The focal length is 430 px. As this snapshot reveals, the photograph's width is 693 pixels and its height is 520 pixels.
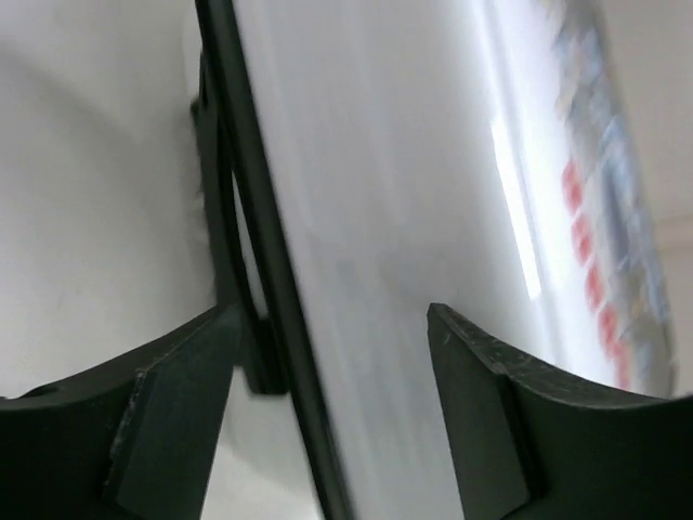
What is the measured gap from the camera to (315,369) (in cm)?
19.7

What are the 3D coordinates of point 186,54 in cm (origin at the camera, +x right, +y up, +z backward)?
(-12.2, 15.8, -31.5)

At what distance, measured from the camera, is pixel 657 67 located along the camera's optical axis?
1.781ft

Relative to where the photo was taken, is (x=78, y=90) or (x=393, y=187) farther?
(x=78, y=90)

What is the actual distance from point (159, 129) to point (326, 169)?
0.184 m

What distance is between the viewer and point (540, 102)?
0.176 metres

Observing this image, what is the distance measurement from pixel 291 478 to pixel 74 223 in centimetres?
24.4

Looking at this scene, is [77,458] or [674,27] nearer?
[77,458]

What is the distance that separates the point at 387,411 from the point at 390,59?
0.136 metres

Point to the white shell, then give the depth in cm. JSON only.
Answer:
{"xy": [412, 163], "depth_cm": 15.0}

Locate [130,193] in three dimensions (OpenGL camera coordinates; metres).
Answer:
(-0.142, 0.047, -0.273)

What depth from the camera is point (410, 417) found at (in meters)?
0.172

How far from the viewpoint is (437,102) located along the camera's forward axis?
0.468 ft

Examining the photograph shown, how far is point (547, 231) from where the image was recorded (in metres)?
0.161

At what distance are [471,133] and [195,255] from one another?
0.730ft

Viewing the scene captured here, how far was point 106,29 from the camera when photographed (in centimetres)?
27.4

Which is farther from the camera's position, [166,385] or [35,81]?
[35,81]

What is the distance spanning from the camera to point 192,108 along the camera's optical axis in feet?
1.016
